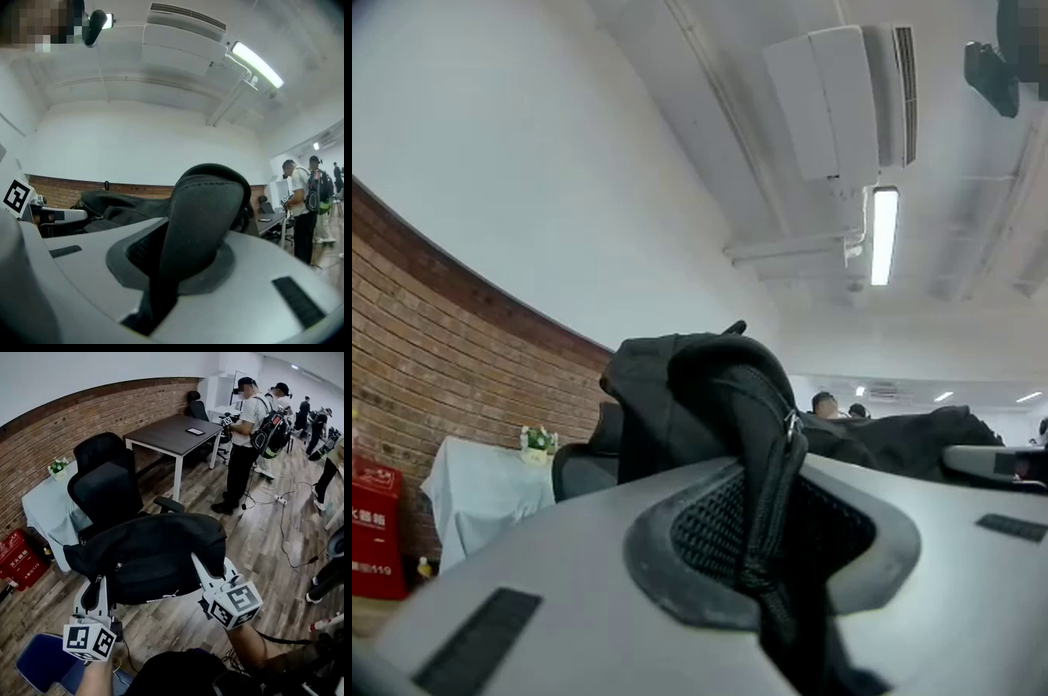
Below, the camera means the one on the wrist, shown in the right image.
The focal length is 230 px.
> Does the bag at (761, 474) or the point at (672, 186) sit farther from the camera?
Farther: the point at (672, 186)
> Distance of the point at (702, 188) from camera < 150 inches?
yes
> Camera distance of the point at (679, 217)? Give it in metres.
The point at (679, 217) sits about 1.634 metres away.
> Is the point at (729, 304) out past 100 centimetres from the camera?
yes
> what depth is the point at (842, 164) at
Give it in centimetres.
Looks like 99.6 centimetres.
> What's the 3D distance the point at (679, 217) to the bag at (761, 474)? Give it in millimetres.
It's about 1859 millimetres.
